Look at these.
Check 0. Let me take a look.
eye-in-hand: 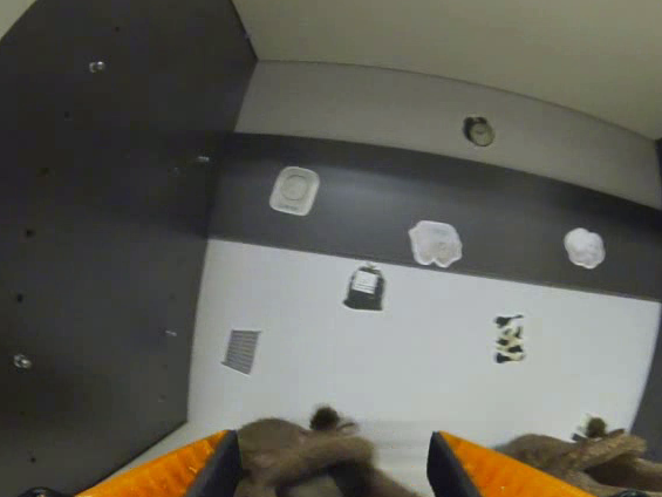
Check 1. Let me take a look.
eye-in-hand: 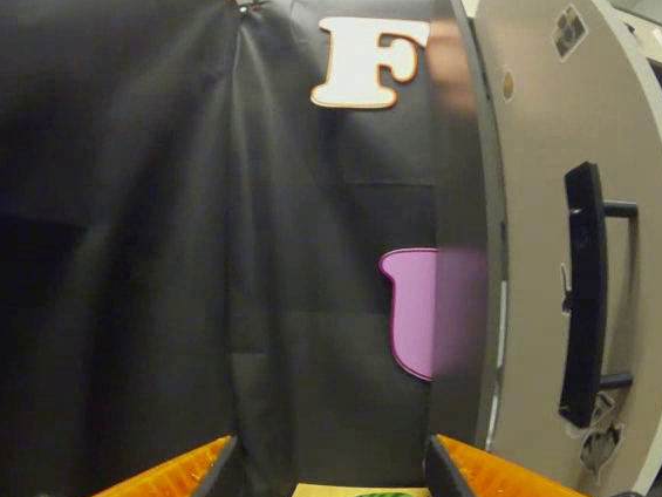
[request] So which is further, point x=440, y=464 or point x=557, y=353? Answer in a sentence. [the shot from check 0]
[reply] That's point x=557, y=353.
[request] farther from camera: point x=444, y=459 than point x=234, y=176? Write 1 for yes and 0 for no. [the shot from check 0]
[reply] 0
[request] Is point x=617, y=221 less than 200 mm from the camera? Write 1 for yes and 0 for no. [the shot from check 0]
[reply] 0
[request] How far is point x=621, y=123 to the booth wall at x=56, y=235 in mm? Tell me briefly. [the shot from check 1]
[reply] Around 473 mm.
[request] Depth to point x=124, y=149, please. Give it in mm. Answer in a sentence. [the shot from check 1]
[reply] Its depth is about 412 mm.
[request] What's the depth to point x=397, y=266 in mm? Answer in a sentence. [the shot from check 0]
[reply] It's roughly 332 mm from the lens.
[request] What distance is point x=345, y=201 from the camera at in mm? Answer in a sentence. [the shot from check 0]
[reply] Point x=345, y=201 sits about 342 mm away.
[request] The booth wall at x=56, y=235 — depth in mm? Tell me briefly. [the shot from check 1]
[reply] Roughly 308 mm.
